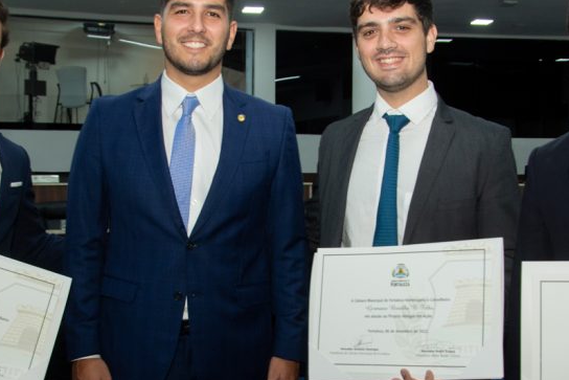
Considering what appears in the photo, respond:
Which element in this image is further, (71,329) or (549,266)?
(71,329)

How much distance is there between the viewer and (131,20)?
389 inches

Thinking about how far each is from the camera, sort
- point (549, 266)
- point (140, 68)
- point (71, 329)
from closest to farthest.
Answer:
point (549, 266) → point (71, 329) → point (140, 68)

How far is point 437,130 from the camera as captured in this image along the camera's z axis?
66.9 inches

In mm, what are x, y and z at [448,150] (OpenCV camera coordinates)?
(380, -91, 1678)

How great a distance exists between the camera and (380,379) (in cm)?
150

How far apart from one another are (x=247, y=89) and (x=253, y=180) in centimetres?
865

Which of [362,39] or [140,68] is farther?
[140,68]

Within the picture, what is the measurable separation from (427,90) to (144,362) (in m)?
0.93

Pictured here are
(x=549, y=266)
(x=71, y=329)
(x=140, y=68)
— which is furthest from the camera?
(x=140, y=68)

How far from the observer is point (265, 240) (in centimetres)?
177

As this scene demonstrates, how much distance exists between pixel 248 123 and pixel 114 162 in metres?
0.33

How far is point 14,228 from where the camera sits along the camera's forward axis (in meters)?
1.77

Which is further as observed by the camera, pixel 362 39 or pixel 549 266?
pixel 362 39

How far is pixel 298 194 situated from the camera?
1804 mm

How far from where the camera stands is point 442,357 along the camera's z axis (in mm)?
1451

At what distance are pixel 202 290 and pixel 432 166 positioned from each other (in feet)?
1.96

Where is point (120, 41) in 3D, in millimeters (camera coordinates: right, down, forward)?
(-2204, -1997, 9970)

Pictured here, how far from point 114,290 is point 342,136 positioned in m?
0.67

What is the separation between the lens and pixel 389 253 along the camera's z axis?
149 centimetres

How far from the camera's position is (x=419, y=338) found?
147 cm

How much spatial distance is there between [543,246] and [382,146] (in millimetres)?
479

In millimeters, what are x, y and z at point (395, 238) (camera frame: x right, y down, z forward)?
(259, 112, 1678)
